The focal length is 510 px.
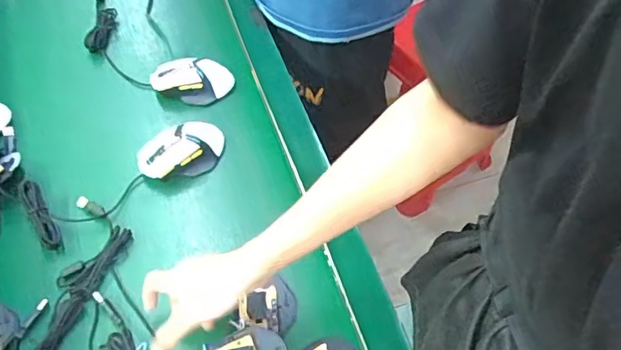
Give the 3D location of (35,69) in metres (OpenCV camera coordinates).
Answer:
(-0.532, -0.204, 0.982)

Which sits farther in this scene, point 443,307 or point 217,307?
point 217,307

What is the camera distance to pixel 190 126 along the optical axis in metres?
0.701

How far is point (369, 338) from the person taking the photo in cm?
59.7

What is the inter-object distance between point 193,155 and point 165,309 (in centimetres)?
20.4

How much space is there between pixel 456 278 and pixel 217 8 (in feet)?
2.258

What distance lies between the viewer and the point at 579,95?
26.7cm

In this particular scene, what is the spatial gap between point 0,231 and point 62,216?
76mm

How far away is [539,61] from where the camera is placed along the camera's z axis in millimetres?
303

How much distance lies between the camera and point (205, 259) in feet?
1.709

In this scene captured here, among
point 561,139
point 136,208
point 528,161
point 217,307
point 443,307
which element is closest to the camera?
point 561,139

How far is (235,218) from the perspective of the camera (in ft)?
2.212

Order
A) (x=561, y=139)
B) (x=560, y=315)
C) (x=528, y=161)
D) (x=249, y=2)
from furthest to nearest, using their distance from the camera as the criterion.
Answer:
1. (x=249, y=2)
2. (x=528, y=161)
3. (x=561, y=139)
4. (x=560, y=315)

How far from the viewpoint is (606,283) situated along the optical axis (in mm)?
227

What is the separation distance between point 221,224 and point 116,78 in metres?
0.321

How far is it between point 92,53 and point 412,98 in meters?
0.589

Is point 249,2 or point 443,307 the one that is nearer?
point 443,307

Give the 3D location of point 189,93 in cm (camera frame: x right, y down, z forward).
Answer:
(-18.1, -12.1, 75.7)

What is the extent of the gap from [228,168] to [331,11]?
0.965 feet

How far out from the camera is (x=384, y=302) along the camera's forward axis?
0.611 meters

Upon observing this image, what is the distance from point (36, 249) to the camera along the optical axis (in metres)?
0.628

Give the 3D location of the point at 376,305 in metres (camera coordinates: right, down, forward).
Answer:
(0.079, 0.157, 0.611)
